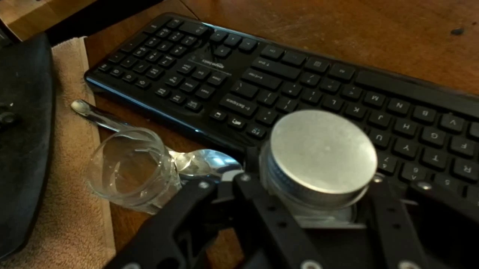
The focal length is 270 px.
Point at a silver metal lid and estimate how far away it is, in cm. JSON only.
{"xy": [323, 158], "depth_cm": 10.8}
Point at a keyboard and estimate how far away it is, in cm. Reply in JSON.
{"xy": [217, 80], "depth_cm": 25.9}
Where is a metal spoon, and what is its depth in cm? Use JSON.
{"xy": [202, 163], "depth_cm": 21.9}
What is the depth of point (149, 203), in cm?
18.7
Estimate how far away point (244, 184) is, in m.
0.120
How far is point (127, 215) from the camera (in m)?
0.221
